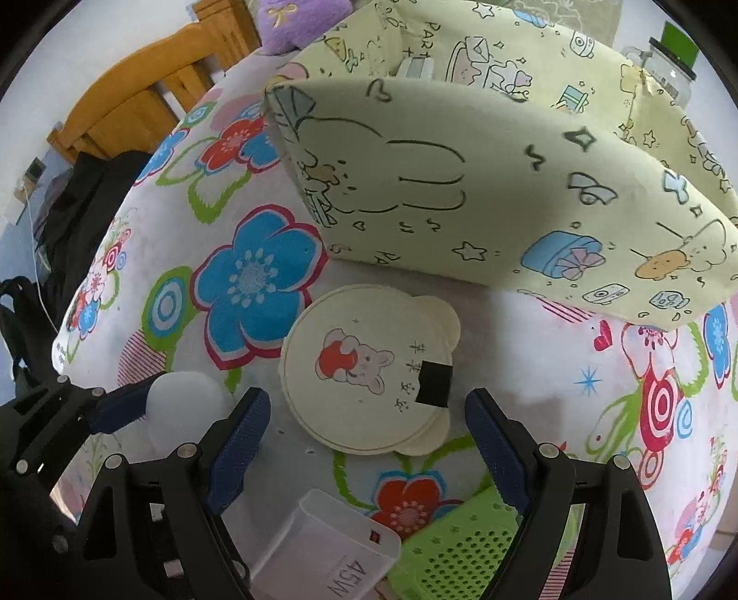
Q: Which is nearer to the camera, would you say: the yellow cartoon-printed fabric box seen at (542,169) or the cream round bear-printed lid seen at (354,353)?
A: yellow cartoon-printed fabric box
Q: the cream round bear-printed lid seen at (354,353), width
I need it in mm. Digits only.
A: 61
